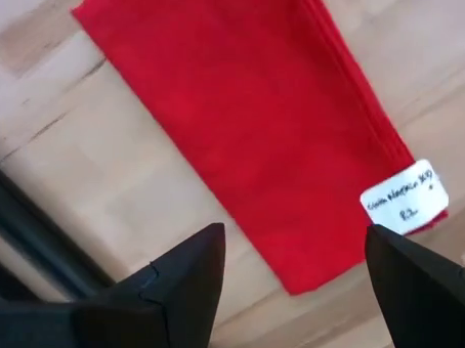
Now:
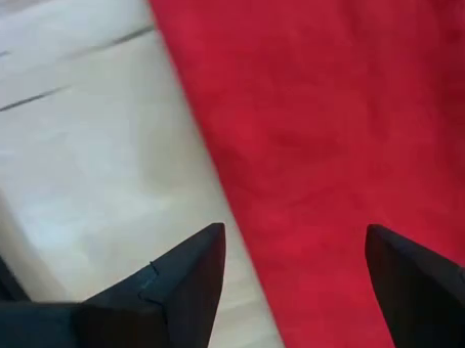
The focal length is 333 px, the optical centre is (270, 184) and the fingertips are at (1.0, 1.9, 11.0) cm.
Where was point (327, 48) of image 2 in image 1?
[216, 41]
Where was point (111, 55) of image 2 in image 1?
[88, 83]
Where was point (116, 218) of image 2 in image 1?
[122, 186]
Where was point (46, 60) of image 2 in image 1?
[52, 97]
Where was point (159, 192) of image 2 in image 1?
[143, 163]
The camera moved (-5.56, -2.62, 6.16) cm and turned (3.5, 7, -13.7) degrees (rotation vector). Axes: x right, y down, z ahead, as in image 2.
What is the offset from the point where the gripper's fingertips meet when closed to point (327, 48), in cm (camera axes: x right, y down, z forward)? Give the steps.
Match in image 1: (216, 41)
Lens distortion: small
Without the rotation = (216, 41) rotated by (-3.5, -7, 13.7) degrees = (209, 48)
Disparity in x = 209 - 327 = -118 px
Pixels from centre = 209 - 270 = -61 px
Depth = (focal length * move right - pixels from centre * move ahead) / disparity = (333 * (-5.56) - (-61) * 6.16) / (-118) = (-1851.48 - (-375.76)) / (-118) = -1475.72 / (-118) = 12.5 cm
Right of the camera = (x - centre x) * depth / focal length = (327 - 270) * 12.5 / 333 = 2.1 cm
Down from the camera = (y - centre y) * depth / focal length = (48 - 184) * 12.5 / 333 = -5.1 cm
Offset = (right, down, depth) - fingertips = (2.1, -5.1, 12.5) - (1.0, 1.9, 11.0) = (1.1, -7.0, 1.5) cm
Would closing now pinch that exact spot? no
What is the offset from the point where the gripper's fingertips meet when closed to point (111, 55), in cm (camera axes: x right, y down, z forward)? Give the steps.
Match in image 1: (88, 83)
Lens distortion: small
Without the rotation = (88, 83) rotated by (-3.5, -7, 13.7) degrees = (65, 51)
Disparity in x = 65 - 111 = -46 px
Pixels from centre = 65 - 270 = -205 px
Depth = (focal length * move right - pixels from centre * move ahead) / disparity = (333 * (-5.56) - (-205) * 6.16) / (-46) = (-1851.48 - (-1262.8)) / (-46) = -588.68 / (-46) = 12.8 cm
Right of the camera = (x - centre x) * depth / focal length = (111 - 270) * 12.8 / 333 = -6.1 cm
Down from the camera = (y - centre y) * depth / focal length = (55 - 184) * 12.8 / 333 = -5.0 cm
Offset = (right, down, depth) - fingertips = (-6.1, -5.0, 12.8) - (1.0, 1.9, 11.0) = (-7.1, -6.9, 1.8) cm
Would closing now pinch that exact spot? no
